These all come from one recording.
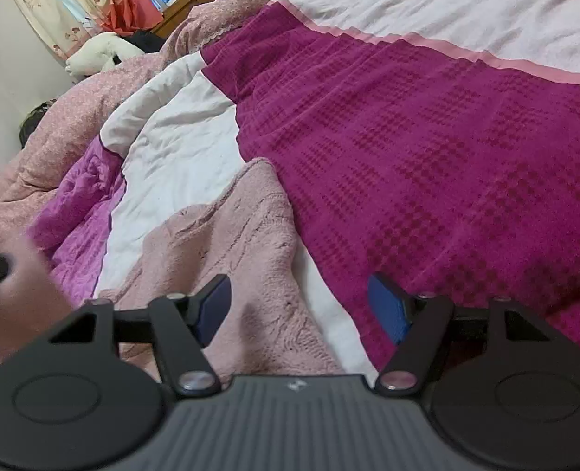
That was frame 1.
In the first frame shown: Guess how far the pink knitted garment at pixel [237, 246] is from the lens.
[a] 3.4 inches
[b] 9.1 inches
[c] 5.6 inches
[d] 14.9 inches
[b] 9.1 inches
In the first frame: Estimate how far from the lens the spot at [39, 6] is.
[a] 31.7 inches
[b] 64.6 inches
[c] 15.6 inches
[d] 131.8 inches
[b] 64.6 inches
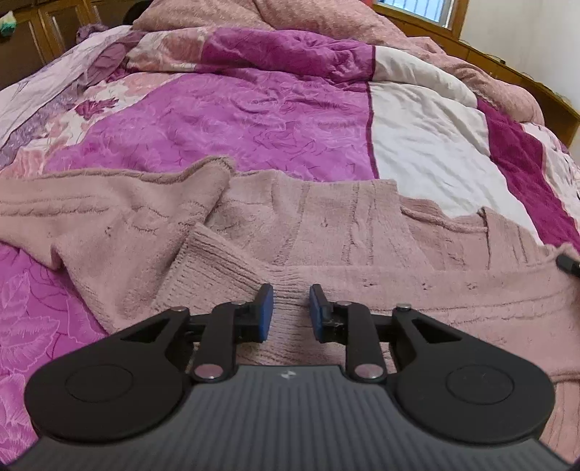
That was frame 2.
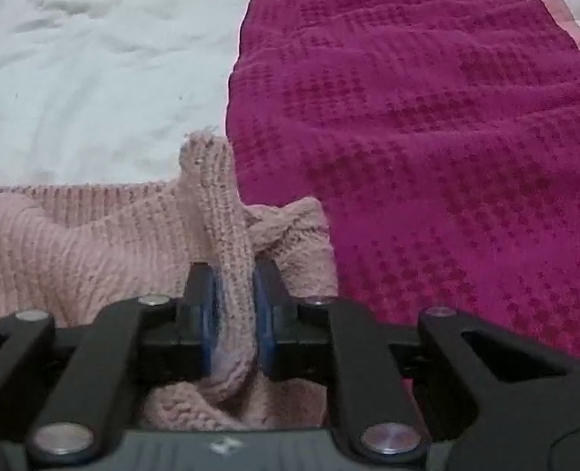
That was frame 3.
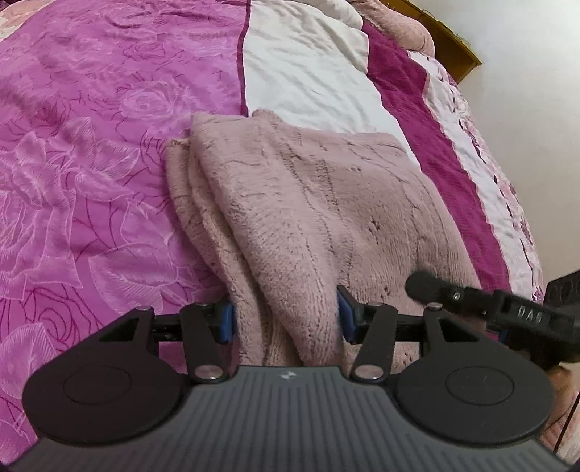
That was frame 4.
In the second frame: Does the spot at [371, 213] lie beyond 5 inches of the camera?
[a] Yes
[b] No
[a] Yes
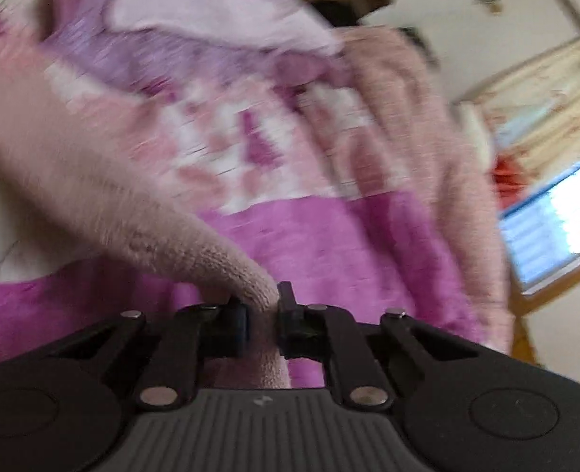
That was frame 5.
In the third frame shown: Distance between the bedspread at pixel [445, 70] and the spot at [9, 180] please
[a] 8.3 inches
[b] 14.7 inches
[a] 8.3 inches
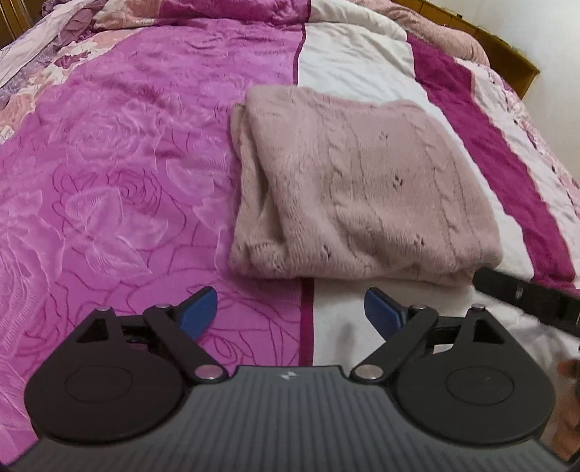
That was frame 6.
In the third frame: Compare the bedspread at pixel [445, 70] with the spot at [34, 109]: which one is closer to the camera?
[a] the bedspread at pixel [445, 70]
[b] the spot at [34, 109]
[a] the bedspread at pixel [445, 70]
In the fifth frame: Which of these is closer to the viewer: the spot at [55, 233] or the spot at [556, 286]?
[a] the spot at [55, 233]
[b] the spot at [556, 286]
[a] the spot at [55, 233]
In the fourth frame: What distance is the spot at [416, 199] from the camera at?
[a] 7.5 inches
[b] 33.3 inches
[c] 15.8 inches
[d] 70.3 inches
[a] 7.5 inches
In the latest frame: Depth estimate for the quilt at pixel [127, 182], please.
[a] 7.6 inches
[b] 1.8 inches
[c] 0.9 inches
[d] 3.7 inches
[a] 7.6 inches
